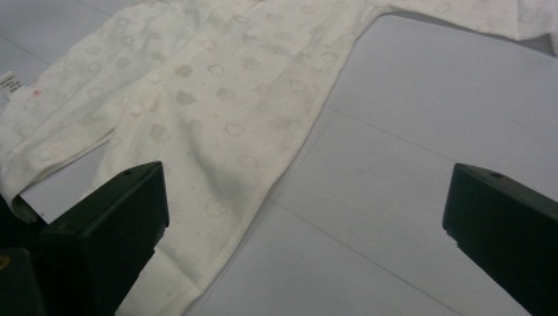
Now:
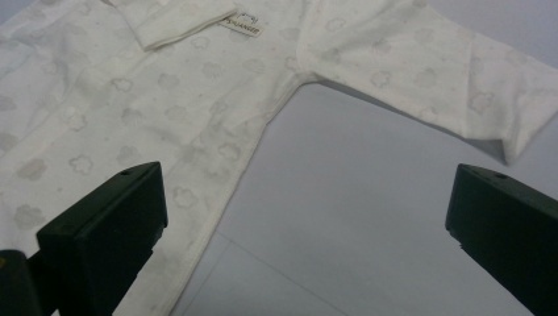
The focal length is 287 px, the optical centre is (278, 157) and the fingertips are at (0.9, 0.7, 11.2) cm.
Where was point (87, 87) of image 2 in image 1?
[216, 20]
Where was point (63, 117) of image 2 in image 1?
[199, 42]
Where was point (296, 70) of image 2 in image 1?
[375, 4]
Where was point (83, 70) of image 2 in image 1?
[213, 10]
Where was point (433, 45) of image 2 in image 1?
out of view
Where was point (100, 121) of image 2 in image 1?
[226, 43]
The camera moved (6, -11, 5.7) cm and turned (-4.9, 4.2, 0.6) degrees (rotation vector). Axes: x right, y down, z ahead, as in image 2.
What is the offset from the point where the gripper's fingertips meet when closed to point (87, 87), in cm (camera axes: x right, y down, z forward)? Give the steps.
Match in image 1: (216, 20)
Lens distortion: small
With the camera's turn undone = (216, 20) rotated by (4.9, -4.2, -0.6) degrees = (188, -14)
Shift in x = 188 - 87 = 101 px
Pixels from centre = 188 - 278 = -90 px
Depth = (focal length * move right - pixels from centre * move ahead) / shift = (287 * 6 - (-90) * 5.7) / 101 = (1722 - (-513)) / 101 = 2235 / 101 = 22.1 cm
Right of the camera ≈ -14.9 cm
Down from the camera ≈ -5.4 cm
Offset = (right, down, depth) - fingertips = (-14.9, -5.4, 22.1) - (0.9, 0.7, 11.2) = (-15.8, -6.1, 10.9) cm
Between the fingers? no
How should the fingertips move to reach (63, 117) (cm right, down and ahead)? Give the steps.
Match in image 1: (199, 42)
Lens distortion: small
With the camera's turn undone = (199, 42) rotated by (4.9, -4.2, -0.6) degrees = (171, 10)
Shift in x = 171 - 63 = 108 px
Pixels from centre = 171 - 278 = -107 px
Depth = (focal length * move right - pixels from centre * move ahead) / shift = (287 * 6 - (-107) * 5.7) / 108 = (1722 - (-609.9)) / 108 = 2331.9 / 108 = 21.6 cm
Right of the camera = (x - centre x) * depth / focal length = (63 - 278) * 21.6 / 287 = -16.2 cm
Down from the camera = (y - centre y) * depth / focal length = (117 - 157) * 21.6 / 287 = -3.0 cm
Offset = (right, down, depth) - fingertips = (-16.2, -3.0, 21.6) - (0.9, 0.7, 11.2) = (-17.1, -3.7, 10.4) cm
Between the fingers? no
